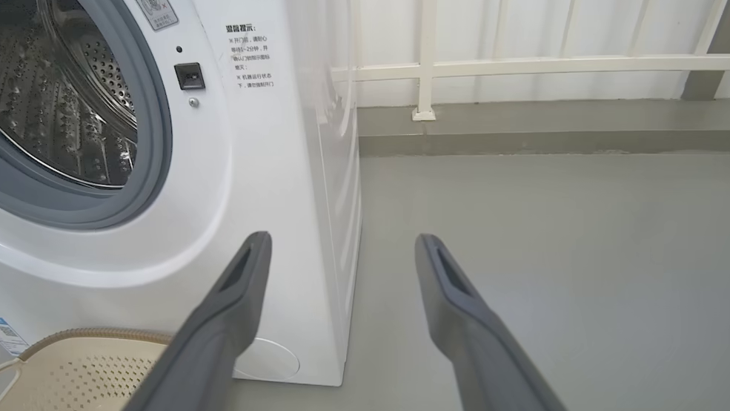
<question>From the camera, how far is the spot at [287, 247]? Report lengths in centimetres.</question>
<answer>Approximately 36.0 cm.</answer>
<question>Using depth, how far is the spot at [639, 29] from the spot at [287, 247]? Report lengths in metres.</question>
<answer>I'd say 1.070 m.</answer>
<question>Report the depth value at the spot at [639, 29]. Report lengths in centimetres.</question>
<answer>Approximately 92.2 cm.</answer>
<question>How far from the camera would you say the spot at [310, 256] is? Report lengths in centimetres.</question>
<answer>Approximately 36.7 cm.</answer>
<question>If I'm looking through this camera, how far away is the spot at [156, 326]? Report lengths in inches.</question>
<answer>That's 18.0 in.</answer>
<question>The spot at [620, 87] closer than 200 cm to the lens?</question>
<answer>yes</answer>
